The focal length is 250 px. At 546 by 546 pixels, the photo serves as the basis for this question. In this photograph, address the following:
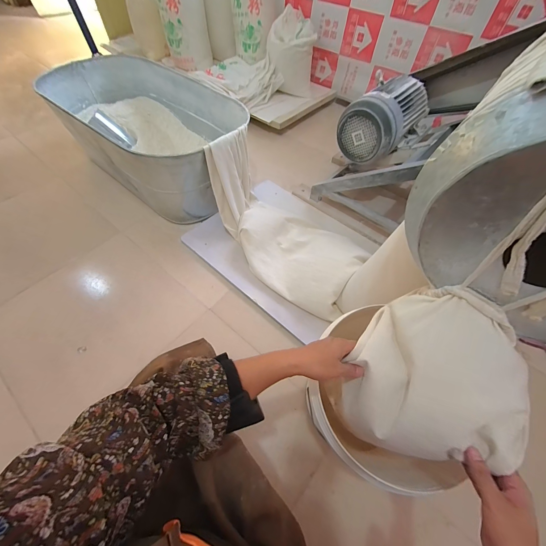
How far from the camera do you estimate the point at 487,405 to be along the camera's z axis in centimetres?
33.6

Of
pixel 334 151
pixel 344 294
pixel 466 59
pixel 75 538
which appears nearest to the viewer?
pixel 75 538

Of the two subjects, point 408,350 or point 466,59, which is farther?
point 466,59

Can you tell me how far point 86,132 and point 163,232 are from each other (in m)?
0.51

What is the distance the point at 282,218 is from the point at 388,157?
547 millimetres

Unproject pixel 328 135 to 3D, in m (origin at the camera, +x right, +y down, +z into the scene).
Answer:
(0.367, -0.916, 1.690)

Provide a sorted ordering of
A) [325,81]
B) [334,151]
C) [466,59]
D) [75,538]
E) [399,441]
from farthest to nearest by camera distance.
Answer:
[325,81], [334,151], [466,59], [399,441], [75,538]

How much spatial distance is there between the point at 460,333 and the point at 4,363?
4.263 ft

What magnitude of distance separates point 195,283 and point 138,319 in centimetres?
24.2

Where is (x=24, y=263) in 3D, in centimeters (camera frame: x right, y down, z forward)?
(-115.8, -4.3, 118.6)

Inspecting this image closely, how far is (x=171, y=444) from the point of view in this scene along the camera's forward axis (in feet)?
0.95

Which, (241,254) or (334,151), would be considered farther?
(334,151)

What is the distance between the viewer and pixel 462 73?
1.08 metres

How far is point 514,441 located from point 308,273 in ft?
2.34

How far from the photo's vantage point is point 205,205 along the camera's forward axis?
1.17 metres

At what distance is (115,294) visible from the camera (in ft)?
3.30

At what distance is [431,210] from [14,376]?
4.159ft

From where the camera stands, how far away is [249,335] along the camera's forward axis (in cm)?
94.1

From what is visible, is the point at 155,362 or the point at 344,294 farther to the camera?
the point at 344,294

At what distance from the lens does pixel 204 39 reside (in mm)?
1919

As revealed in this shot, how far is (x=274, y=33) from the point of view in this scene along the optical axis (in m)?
1.67

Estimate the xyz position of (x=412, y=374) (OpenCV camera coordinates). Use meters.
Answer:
(0.208, 0.151, 0.378)

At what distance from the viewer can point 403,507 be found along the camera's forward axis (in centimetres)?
70.4
